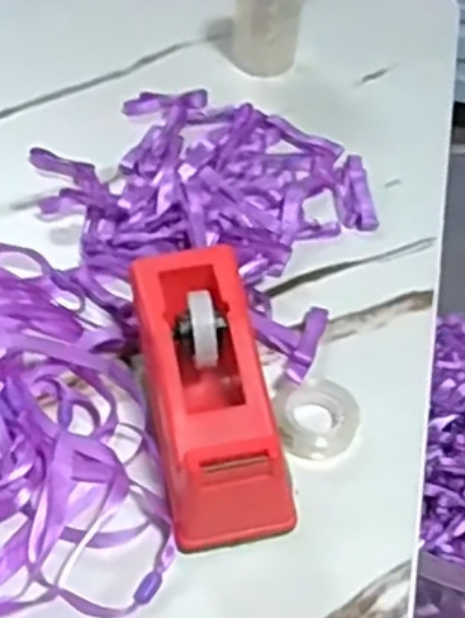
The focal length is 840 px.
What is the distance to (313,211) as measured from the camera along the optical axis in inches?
23.35

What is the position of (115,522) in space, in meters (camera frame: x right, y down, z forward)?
(-0.061, 0.110, 0.426)

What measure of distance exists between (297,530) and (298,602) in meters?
0.039

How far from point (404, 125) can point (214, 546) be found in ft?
1.263

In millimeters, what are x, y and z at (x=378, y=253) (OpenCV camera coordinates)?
(97, -36, 566)

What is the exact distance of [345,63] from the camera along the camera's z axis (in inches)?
28.23

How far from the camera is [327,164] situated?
0.622 metres

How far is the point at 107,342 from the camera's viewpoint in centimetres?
49.3

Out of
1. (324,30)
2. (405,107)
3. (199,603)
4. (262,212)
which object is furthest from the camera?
(324,30)

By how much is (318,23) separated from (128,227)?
31.0cm

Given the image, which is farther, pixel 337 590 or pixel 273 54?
pixel 273 54

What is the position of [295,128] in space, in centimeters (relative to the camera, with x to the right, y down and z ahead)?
(4.8, -13.5, 65.3)

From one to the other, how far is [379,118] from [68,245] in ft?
0.870

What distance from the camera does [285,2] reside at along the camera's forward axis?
2.165 feet

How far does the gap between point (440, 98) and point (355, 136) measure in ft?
0.262

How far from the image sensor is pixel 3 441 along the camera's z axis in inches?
17.03

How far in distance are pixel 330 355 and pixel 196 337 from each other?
4.52 inches

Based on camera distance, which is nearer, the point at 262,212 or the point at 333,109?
the point at 262,212

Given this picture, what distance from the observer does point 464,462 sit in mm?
790

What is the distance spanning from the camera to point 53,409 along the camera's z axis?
1.576 feet

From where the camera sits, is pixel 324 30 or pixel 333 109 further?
pixel 324 30

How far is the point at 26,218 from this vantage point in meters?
0.590

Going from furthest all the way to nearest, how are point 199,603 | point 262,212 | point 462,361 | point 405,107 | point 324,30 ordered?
point 462,361, point 324,30, point 405,107, point 262,212, point 199,603
